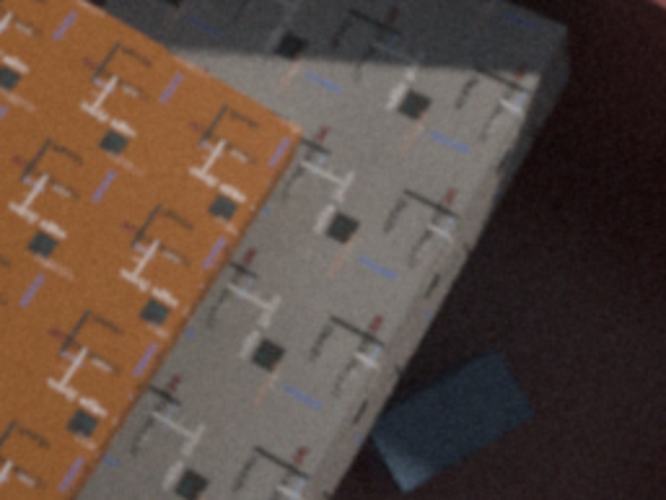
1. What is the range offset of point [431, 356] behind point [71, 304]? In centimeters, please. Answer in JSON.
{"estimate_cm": 23.2}
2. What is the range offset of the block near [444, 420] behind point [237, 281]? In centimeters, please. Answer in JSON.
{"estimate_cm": 10.9}
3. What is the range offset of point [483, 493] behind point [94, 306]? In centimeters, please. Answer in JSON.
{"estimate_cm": 22.5}
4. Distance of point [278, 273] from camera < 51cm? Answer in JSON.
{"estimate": false}
